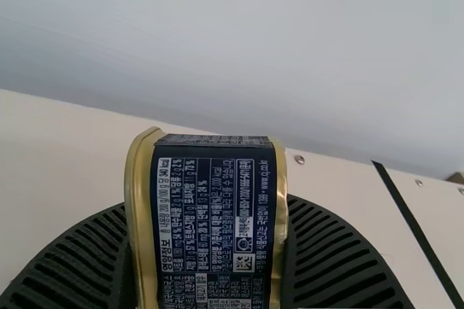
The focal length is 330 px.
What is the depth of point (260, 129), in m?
0.42
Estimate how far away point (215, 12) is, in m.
0.29
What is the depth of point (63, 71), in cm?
30.3
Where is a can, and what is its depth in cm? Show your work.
Position in the image: (206, 195)
Opposite edges: (133, 254), (283, 249)
Size in the image = sqrt((283 - 133)^2 + (254 - 249)^2) = 150 px
True size ≈ 4.6 cm
Distance from the camera = focal length * true size / size in the image = 330 * 4.6 / 150 = 10.1 cm
